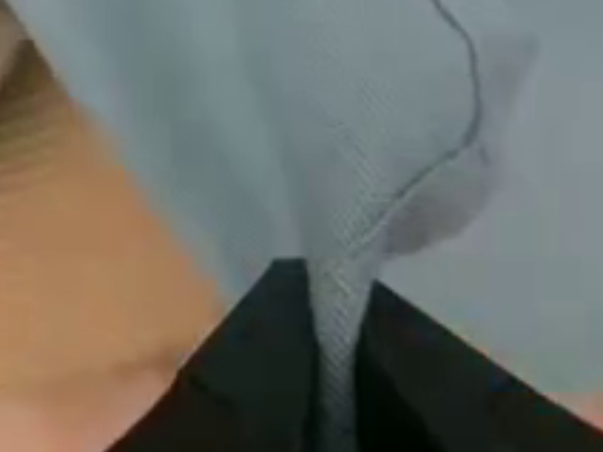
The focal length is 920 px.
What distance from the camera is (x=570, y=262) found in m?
0.274

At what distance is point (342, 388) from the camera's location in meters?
0.090

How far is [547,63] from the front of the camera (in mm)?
265

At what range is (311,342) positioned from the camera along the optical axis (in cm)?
8.5

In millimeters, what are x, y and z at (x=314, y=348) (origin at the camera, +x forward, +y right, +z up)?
(86, 1, -11)

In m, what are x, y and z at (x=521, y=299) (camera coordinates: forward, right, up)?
(0.276, 0.063, -0.021)

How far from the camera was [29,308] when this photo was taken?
28.4 centimetres

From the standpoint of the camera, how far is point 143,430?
0.066 metres

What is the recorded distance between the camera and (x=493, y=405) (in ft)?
0.236

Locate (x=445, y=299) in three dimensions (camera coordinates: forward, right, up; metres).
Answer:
(0.278, 0.041, -0.021)

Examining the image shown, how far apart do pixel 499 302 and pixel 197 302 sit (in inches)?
3.49

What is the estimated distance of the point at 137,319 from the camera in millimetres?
282

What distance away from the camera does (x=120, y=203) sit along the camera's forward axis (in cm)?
27.7
